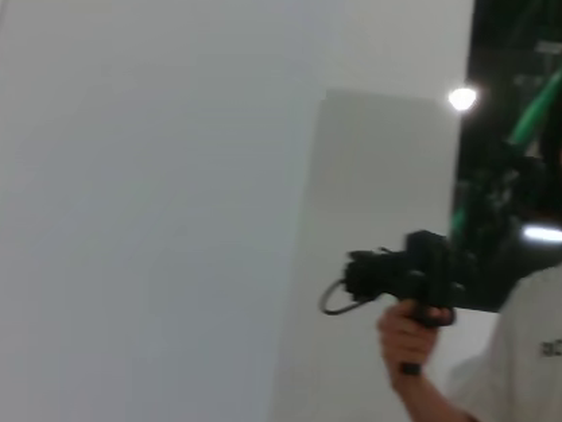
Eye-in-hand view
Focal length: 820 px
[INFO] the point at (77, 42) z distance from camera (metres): 0.981
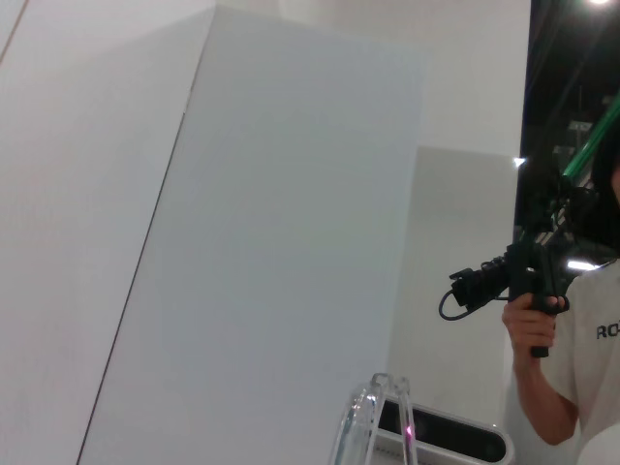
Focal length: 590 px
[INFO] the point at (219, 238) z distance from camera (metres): 0.901
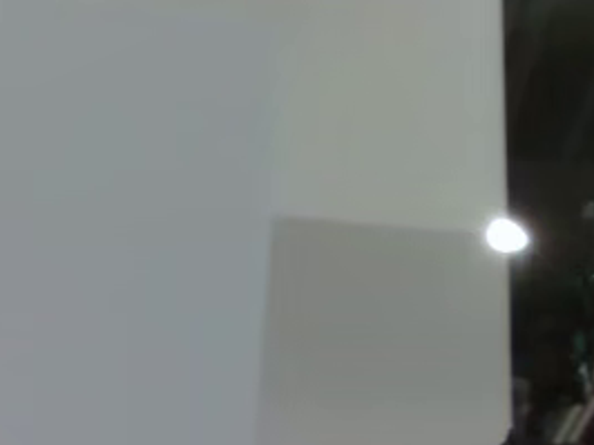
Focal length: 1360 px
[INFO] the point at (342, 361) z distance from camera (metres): 1.973
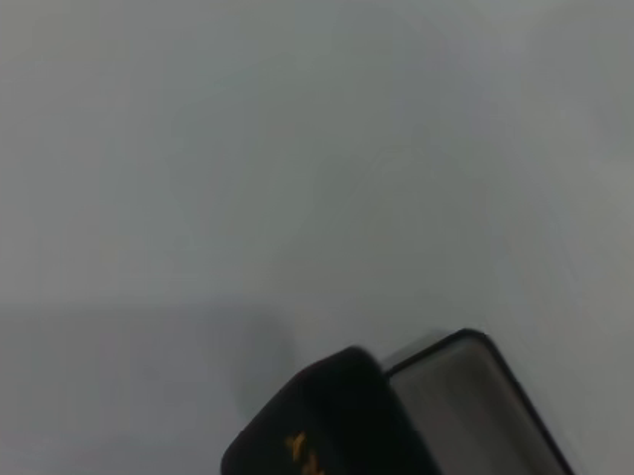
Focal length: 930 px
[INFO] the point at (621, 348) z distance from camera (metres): 0.259
